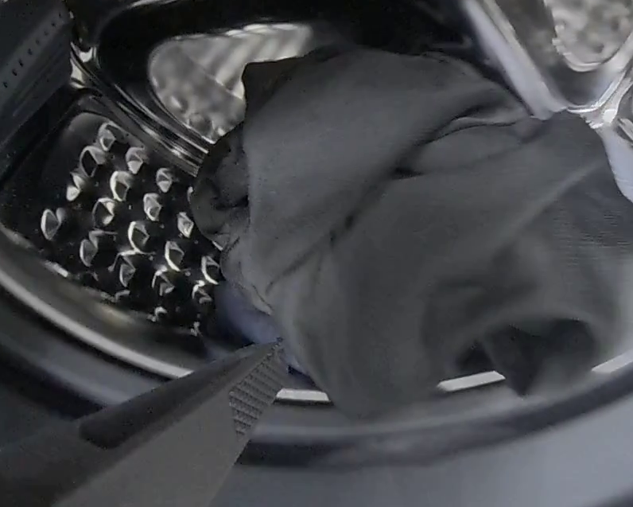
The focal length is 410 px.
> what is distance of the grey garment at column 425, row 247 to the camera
approx. 13.2 cm
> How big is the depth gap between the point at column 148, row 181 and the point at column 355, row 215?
approx. 16.9 cm
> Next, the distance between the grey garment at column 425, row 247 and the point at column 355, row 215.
approx. 2.9 cm
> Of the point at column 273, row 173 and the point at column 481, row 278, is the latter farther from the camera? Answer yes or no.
no
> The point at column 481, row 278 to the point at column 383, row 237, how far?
approx. 3.5 cm
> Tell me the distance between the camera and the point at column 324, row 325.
approx. 15.3 cm
